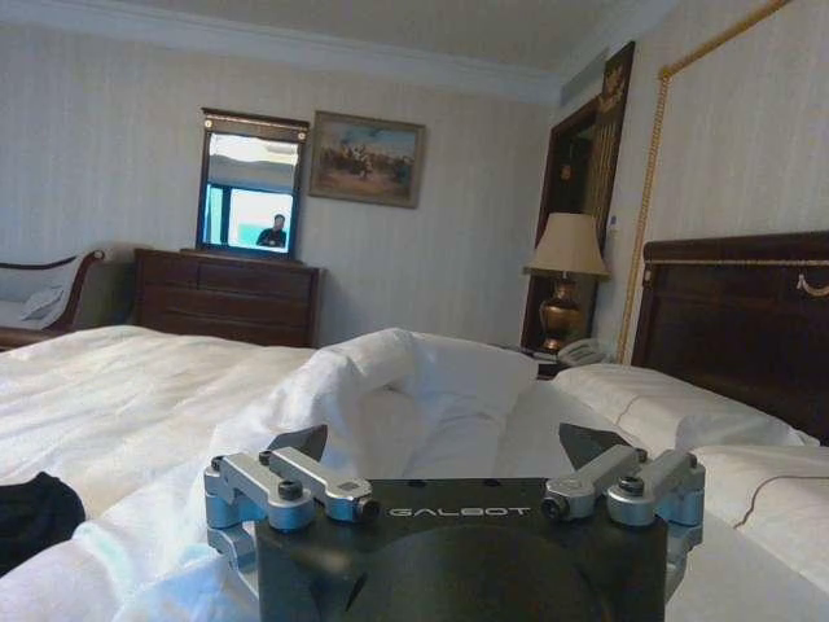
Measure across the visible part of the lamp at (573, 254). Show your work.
True span: about 57.6 cm
Edges: (541, 323), (592, 216)
Span in the image = sqrt((592 - 541)^2 + (323 - 216)^2) = 119 px
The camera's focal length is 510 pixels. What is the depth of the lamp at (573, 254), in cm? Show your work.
Distance = focal length * true span / span in the image = 510 * 57.6 / 119 = 246.9 cm
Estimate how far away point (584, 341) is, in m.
2.334
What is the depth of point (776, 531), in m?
0.828
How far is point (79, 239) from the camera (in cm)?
348.9
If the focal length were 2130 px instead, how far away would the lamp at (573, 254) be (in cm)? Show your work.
Distance = focal length * true span / span in the image = 2130 * 57.6 / 119 = 1031.0 cm
